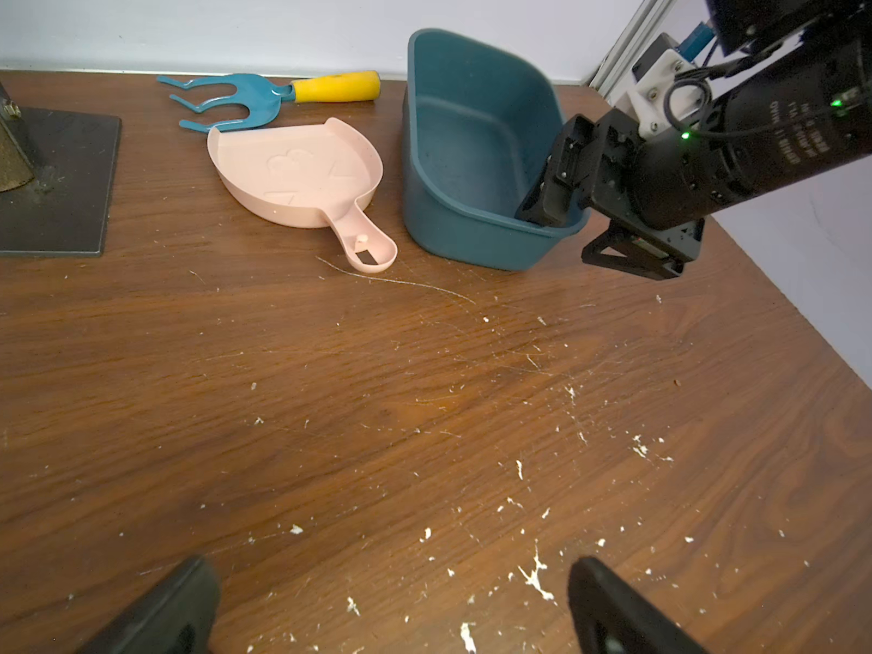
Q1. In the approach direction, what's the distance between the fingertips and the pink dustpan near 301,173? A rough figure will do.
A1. Around 12 in.

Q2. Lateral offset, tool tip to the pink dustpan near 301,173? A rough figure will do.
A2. 3 in to the left.

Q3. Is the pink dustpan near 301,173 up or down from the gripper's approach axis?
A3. Up.

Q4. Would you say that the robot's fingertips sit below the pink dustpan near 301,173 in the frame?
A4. Yes.

